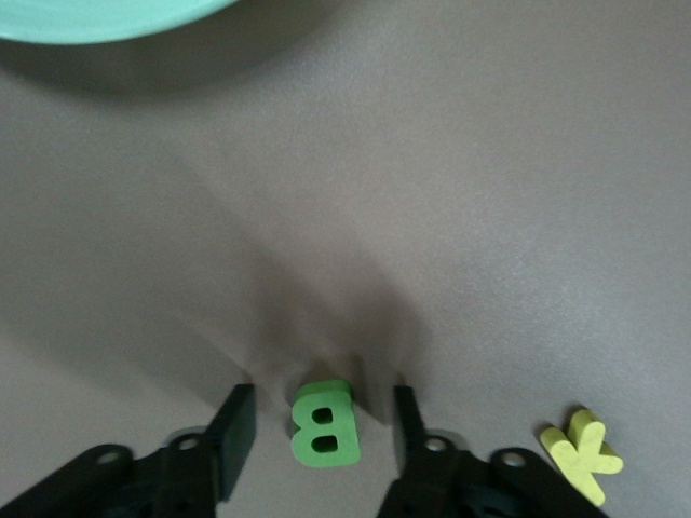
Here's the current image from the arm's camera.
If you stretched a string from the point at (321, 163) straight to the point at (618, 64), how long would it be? roughly 97 mm
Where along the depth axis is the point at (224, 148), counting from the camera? roughly 135 mm
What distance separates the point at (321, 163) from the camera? roughly 137 mm
